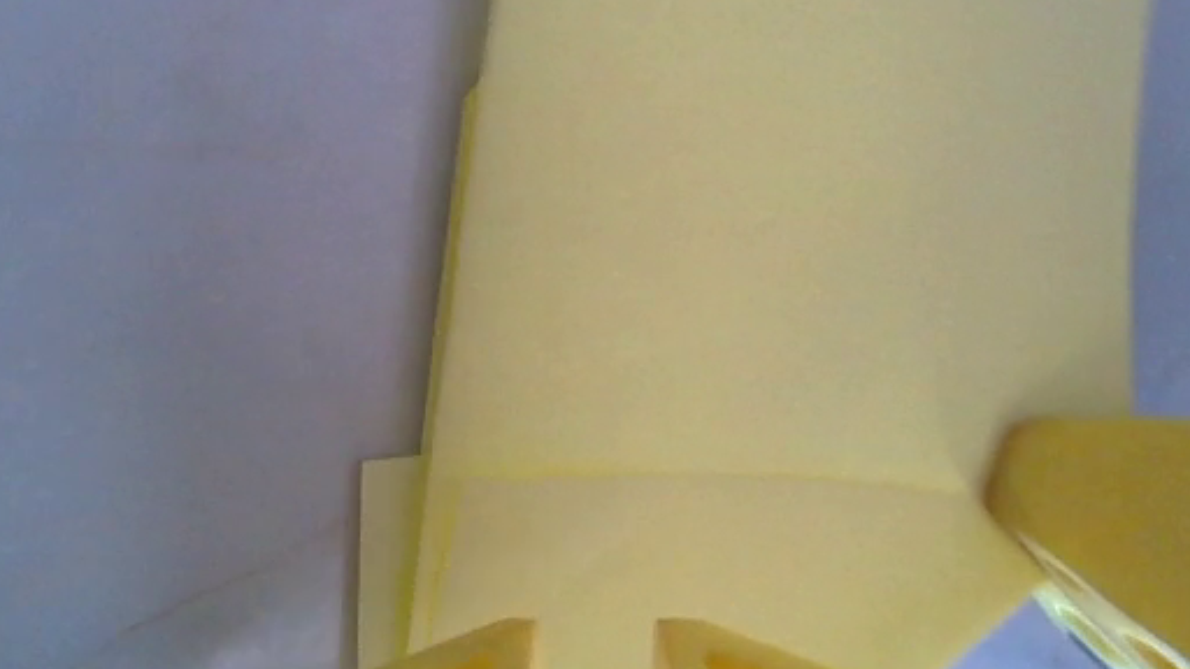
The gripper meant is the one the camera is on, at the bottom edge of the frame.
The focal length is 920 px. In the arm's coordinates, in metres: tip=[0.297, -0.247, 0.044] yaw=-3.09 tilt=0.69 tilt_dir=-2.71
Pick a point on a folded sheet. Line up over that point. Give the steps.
Folded sheet: at (814, 166)
Spot straight below the gripper: (462, 567)
Offset right in the image ≈ 0.063 m
Offset up in the image ≈ 0.048 m
Image right, in the arm's axes = (cos(yaw), sin(yaw)) = (cos(-3.09), sin(-3.09)) = (-0.999, -0.052)
Image up, in the arm's axes = (-sin(yaw), cos(yaw)) = (0.052, -0.999)
Move = offset right × image right + offset up × image up = 0.063 × (-0.999, -0.052) + 0.048 × (0.052, -0.999) = (-0.060, -0.051) m
Goal = tip + move = (0.297, -0.247) + (-0.060, -0.051) = (0.237, -0.298) m
Length of the move = √((-0.060)² + (-0.051)²) = 0.079 m
Lined up to begin with (within 0.02 m)? 0.079 ≥ 0.02, so no
